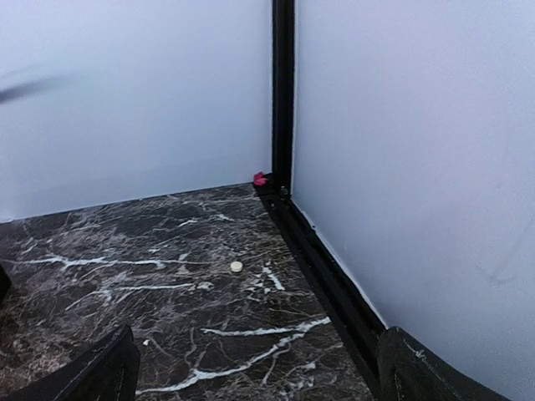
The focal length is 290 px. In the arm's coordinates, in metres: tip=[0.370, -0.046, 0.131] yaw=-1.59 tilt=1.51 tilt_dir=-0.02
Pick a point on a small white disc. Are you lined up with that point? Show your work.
Small white disc: pixel (236, 266)
Going straight down, the gripper lands: below the picture
Offset right in the picture ~ -0.030 m
Offset up in the picture ~ 0.177 m
Picture right, in the arm's axes = (cos(yaw), sin(yaw)) = (cos(-1.59), sin(-1.59)) = (-0.019, -1.000)
Picture up, in the arm's axes = (-sin(yaw), cos(yaw)) = (1.000, -0.019)
Move = offset right * picture right + offset up * picture up = -0.030 * (-0.019, -1.000) + 0.177 * (1.000, -0.019) = (0.178, 0.027) m
Target = tip + move = (0.370, -0.046) + (0.178, 0.027) = (0.548, -0.019) m
Length of the move = sqrt(0.178**2 + 0.027**2) = 0.180 m
Lined up (within 0.02 m)? 0.180 >= 0.02, so no
